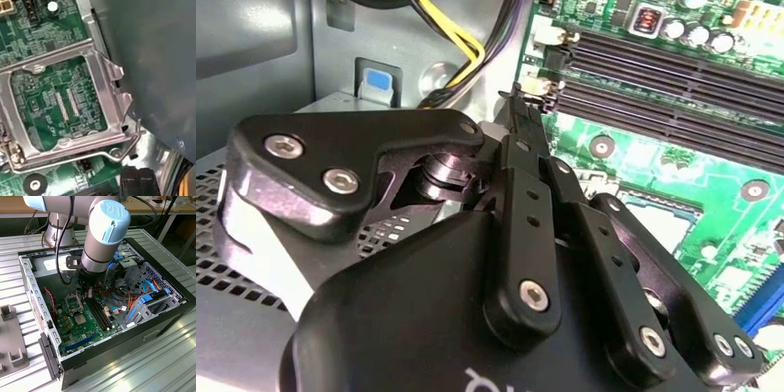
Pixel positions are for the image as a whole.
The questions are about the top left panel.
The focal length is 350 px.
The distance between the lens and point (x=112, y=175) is 18.9 cm.
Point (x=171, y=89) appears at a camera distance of 11.0 cm.
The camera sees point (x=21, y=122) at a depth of 17.6 cm.
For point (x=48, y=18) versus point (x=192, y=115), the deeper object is point (x=48, y=18).
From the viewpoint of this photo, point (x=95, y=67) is 17.4 cm away.
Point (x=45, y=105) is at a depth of 17.8 cm.
